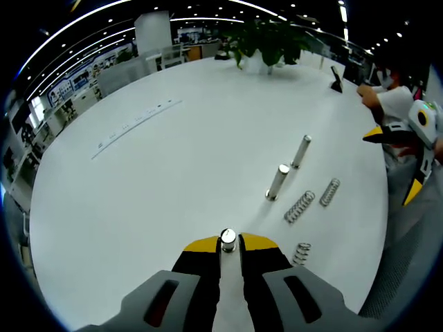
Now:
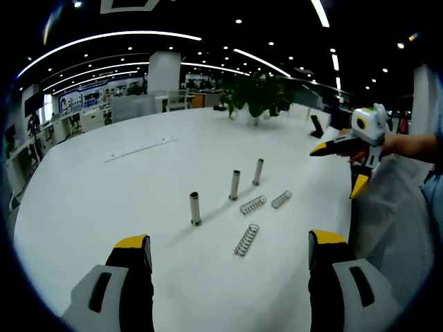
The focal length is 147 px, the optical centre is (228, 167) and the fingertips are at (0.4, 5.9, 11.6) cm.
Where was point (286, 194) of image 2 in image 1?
[333, 184]
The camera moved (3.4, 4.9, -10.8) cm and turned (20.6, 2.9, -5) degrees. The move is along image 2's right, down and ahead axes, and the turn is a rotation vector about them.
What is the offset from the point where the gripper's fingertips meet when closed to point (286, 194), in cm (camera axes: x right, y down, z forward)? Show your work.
Match in image 1: (333, 184)
Lens distortion: significant, but it mostly cancels in the depth
With the camera's turn undone = (333, 184) rotated by (-20.6, -2.9, 5) degrees = (330, 251)
Shift in y = 251 − 194 = 57 px
Pixels from centre = 251 − 167 = 84 px
Depth = (focal length × move down − pixels from centre × move ahead) ÷ shift = (147 × 4.9 − 84 × (-10.8)) ÷ 57 = (720.3 − (-907.2)) ÷ 57 = 1627.5 ÷ 57 = 28.6 cm
Right of the camera ≈ 12.0 cm
Down from the camera ≈ 5.6 cm
Offset = (right, down, depth) − fingertips = (12.0, 5.6, 28.6) − (0.4, 5.9, 11.6) = (11.6, -0.3, 17.0) cm
Between the fingers? no
